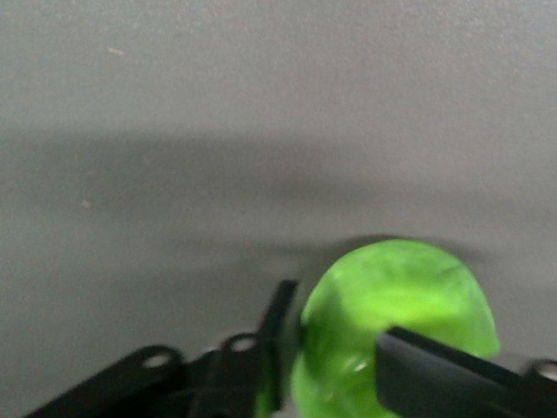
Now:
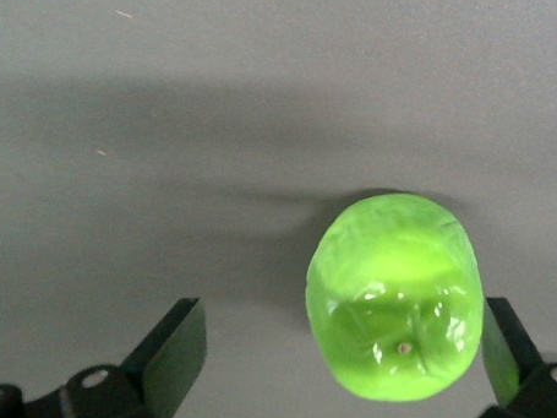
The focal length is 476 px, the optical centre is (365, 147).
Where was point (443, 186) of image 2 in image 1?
[470, 236]
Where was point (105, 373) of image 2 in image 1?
on the gripper
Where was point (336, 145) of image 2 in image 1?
[348, 191]
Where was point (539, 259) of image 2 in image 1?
out of view
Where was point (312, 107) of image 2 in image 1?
[321, 149]
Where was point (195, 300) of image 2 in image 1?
on the gripper
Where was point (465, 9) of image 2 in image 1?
[489, 38]
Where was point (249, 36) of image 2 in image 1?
[251, 72]
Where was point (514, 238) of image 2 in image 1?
[553, 295]
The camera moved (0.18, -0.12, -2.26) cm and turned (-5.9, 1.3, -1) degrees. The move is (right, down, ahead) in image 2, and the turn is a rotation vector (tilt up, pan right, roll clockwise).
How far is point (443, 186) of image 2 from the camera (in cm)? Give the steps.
In image 1: (470, 236)
Lens distortion: small
Without the rotation = (470, 236) rotated by (5.9, -1.3, 1) degrees = (456, 187)
Parallax in x = 456 - 443 = 13 px
Pixels from centre = 456 - 365 = 91 px
Depth = (focal length × move right - pixels from centre × move ahead) / parallax = (476 × 0.18 - 91 × (-2.26)) / 13 = (85.68 - (-205.66)) / 13 = 291.34 / 13 = 22.4 cm
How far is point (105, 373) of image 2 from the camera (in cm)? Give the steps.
In image 1: it moves with the camera, so can't triangulate
Depth ≈ 10.9 cm
